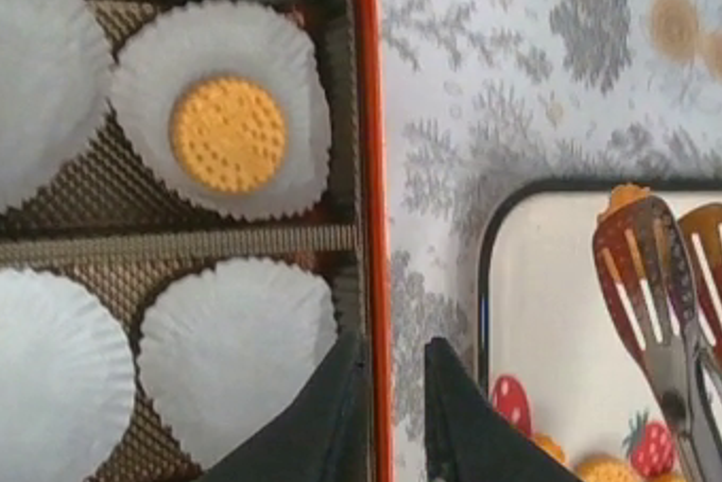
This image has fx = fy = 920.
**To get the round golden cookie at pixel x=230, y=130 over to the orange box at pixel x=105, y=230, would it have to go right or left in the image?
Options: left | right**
left

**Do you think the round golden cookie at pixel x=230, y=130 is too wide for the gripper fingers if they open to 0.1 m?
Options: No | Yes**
No

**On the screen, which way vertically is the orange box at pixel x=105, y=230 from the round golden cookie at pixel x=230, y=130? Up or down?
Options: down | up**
down

